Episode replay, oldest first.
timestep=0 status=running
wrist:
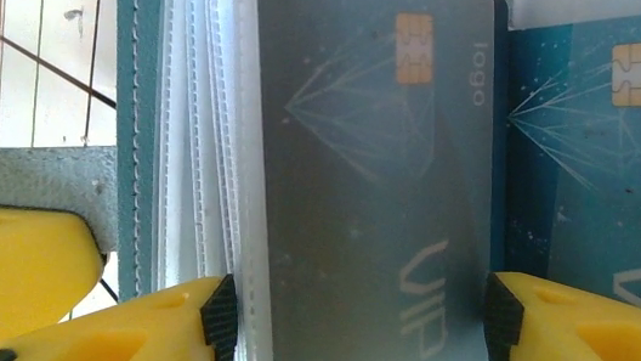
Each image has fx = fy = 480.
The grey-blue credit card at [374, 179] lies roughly 1 inch from the fingertips.
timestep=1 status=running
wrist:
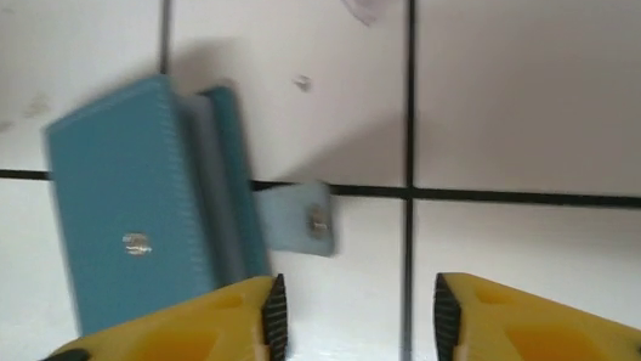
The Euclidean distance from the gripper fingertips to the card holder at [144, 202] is 4 inches.
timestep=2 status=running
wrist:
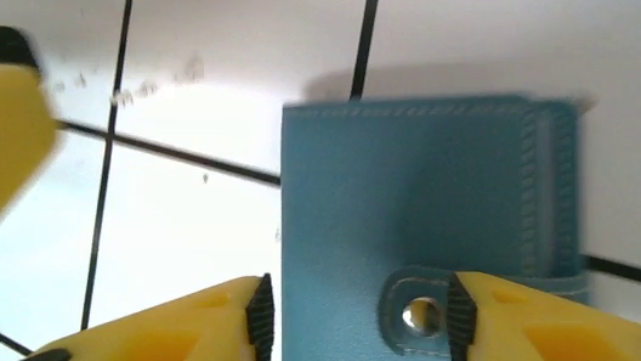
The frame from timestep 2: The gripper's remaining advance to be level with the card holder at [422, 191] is 1 inch.
